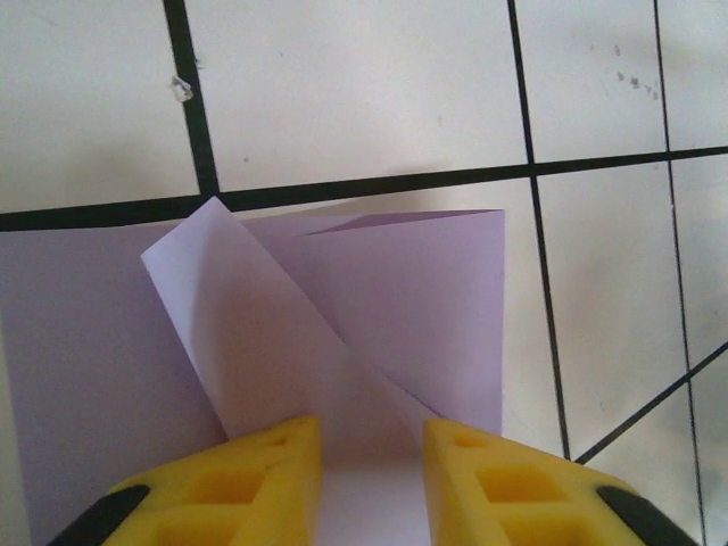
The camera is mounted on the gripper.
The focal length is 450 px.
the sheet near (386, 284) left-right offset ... 0.4 cm right
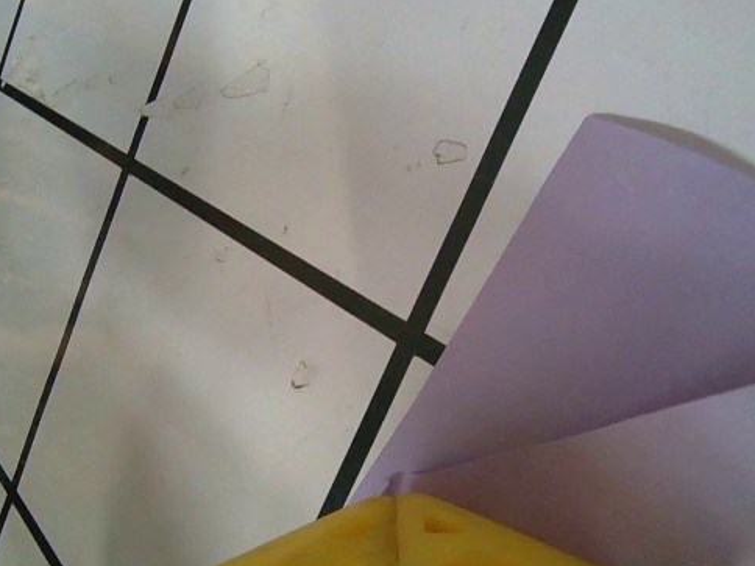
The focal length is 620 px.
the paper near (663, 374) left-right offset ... 3.3 cm right
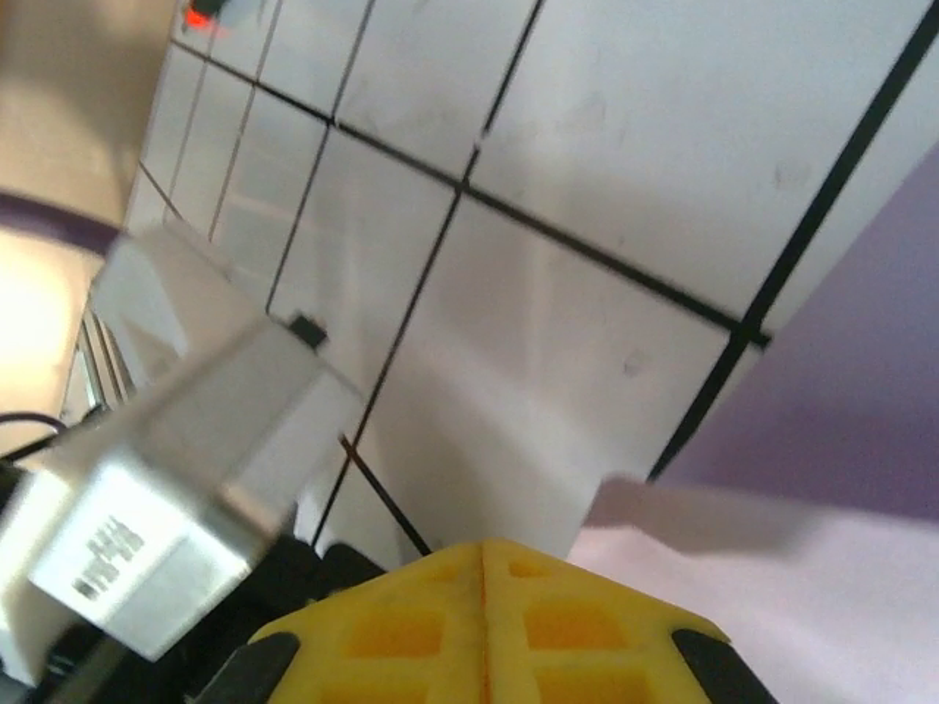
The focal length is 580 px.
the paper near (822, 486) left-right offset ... 6.0 cm right
